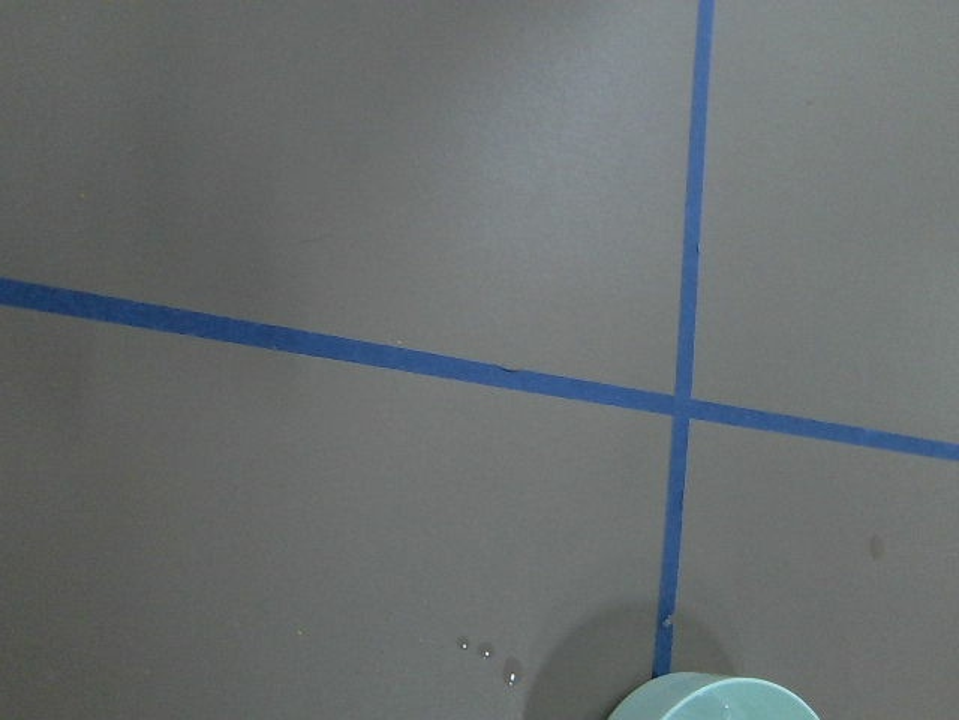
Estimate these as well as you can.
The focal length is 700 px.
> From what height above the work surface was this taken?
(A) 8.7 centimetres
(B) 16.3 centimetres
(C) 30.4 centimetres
C
